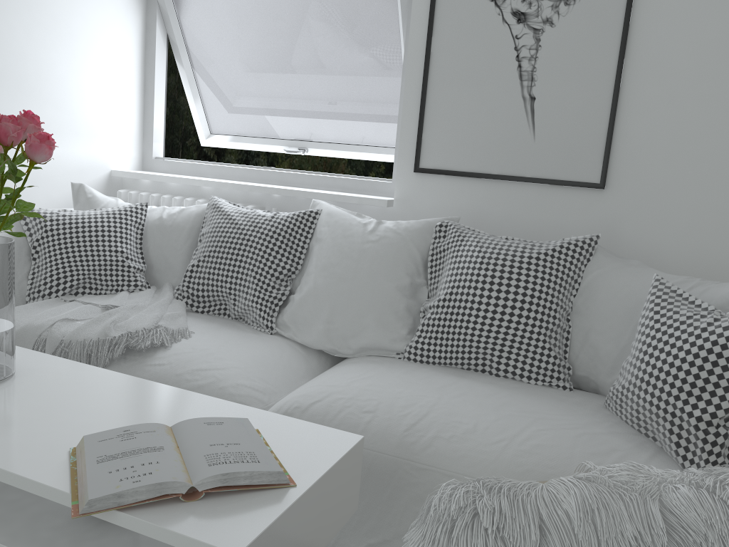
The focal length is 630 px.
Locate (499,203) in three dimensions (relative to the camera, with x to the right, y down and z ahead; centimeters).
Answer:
(52, -27, 242)

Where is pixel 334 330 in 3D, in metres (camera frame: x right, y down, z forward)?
(-0.10, 0.18, 2.06)

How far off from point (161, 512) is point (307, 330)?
3.89 ft

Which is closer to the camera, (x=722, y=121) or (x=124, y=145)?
(x=722, y=121)

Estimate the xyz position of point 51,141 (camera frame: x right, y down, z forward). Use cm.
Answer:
(-65, -27, 130)

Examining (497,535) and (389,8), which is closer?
(497,535)

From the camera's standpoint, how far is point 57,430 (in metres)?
1.18

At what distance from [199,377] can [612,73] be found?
1714mm

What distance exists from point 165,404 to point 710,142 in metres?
1.91

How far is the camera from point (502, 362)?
1.86 metres

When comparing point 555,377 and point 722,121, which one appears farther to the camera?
point 722,121

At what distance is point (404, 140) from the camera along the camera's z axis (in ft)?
8.31

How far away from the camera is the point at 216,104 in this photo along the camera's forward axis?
3355mm

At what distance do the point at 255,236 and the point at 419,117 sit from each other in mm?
801

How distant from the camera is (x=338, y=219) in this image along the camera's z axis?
2263 mm

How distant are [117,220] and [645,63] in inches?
78.0

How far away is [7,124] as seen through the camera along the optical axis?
130cm

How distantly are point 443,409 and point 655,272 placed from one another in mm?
778

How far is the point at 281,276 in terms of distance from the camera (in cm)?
224

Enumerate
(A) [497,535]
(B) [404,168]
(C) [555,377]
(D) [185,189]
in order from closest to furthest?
(A) [497,535] < (C) [555,377] < (B) [404,168] < (D) [185,189]

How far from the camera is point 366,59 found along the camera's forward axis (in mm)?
2869

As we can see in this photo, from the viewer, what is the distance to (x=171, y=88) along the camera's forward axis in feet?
26.8

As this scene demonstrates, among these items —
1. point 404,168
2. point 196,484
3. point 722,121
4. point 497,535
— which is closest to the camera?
point 497,535
